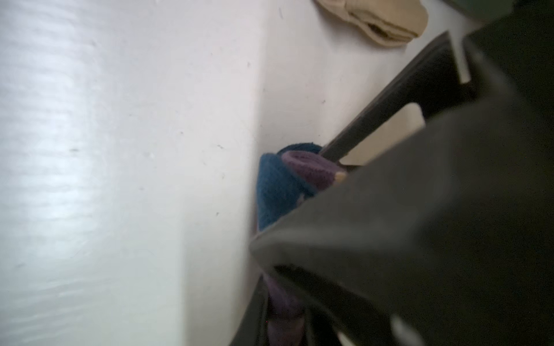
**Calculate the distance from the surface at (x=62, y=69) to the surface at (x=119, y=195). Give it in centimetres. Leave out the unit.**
4.6

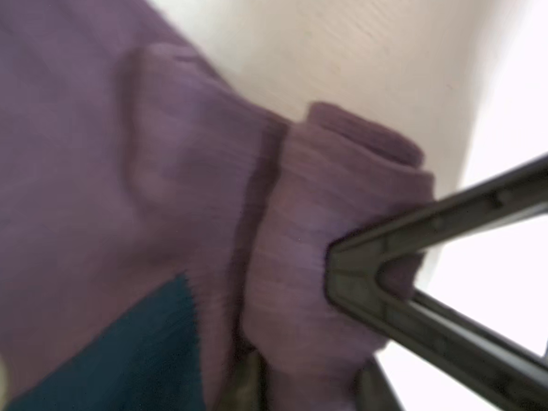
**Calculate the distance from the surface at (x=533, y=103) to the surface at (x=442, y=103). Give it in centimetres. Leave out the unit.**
7.0

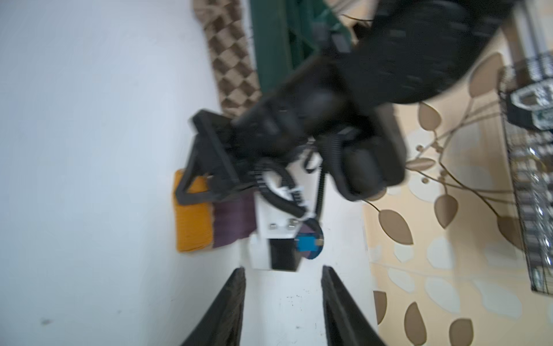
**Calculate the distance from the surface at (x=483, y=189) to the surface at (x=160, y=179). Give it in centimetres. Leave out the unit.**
67.8

